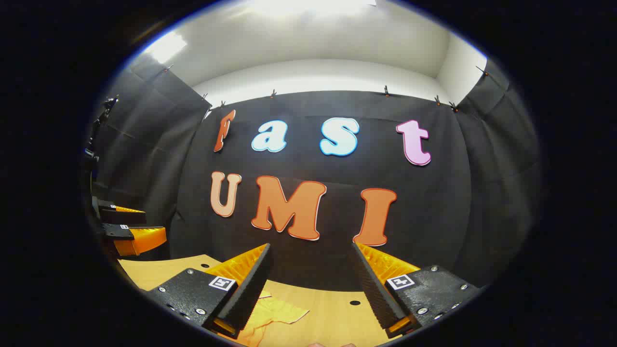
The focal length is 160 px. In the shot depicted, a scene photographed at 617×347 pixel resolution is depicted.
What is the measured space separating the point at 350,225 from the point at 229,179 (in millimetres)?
722

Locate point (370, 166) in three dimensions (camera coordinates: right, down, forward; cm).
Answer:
(29.3, -6.0, 69.3)

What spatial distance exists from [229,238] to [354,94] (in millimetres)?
1265

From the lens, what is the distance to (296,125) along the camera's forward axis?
836 mm

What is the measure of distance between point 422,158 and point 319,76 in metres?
1.226

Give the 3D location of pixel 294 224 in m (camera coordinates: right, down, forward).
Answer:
(-0.069, 0.254, 0.698)

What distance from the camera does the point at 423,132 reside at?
65.7 centimetres

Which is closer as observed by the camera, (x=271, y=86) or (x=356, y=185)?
(x=356, y=185)

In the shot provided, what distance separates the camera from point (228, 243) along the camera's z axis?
74.8 centimetres

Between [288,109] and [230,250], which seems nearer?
[230,250]

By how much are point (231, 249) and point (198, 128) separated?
108.2 cm

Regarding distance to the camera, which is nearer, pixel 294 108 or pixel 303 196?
pixel 303 196

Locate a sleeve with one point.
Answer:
(275,313)

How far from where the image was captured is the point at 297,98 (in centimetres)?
89.8

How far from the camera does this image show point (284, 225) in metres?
0.705

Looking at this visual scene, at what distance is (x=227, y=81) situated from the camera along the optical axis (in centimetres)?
137.0

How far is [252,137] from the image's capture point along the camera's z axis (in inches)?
34.45

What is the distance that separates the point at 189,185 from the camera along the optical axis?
2.749ft
